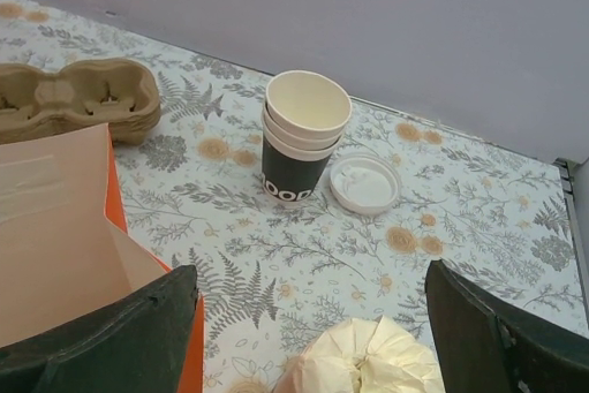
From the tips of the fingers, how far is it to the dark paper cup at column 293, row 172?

about 35.1 centimetres

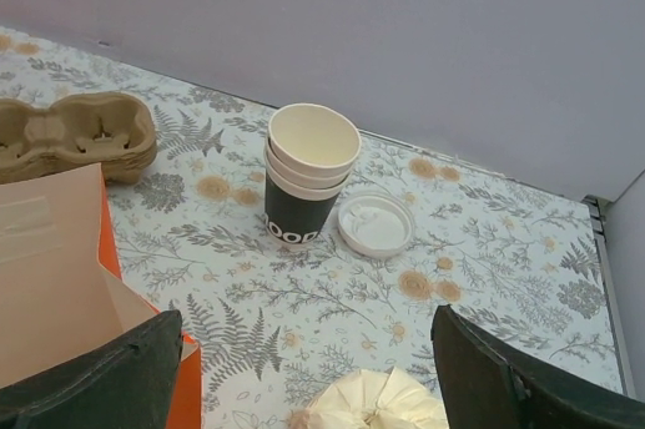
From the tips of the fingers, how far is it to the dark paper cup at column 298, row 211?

about 35.2 centimetres

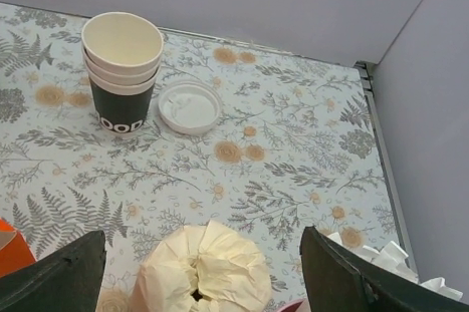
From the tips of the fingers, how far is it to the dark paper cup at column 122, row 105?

about 36.4 centimetres

